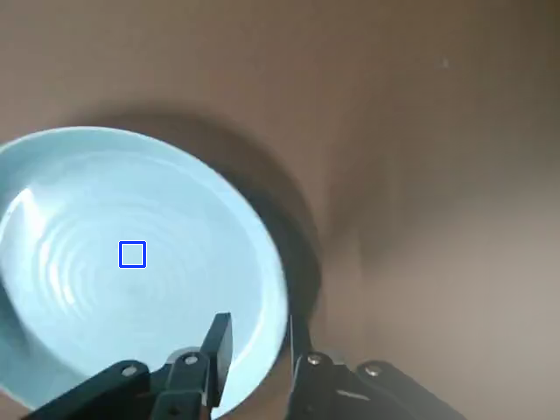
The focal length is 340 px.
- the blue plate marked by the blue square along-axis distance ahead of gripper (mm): 38
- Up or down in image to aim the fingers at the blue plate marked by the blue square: up
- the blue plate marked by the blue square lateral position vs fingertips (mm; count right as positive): -76
